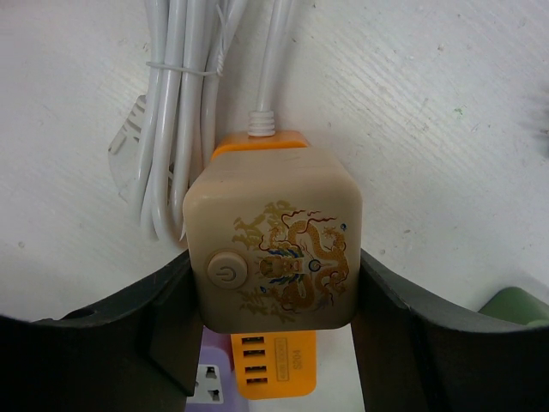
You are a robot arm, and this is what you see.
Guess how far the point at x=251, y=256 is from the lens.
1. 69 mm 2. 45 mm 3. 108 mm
3
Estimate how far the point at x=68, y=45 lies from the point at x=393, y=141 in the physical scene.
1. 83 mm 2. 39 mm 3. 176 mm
3
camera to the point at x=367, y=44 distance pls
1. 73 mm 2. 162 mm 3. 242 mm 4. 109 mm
2
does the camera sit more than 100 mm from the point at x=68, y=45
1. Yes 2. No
1
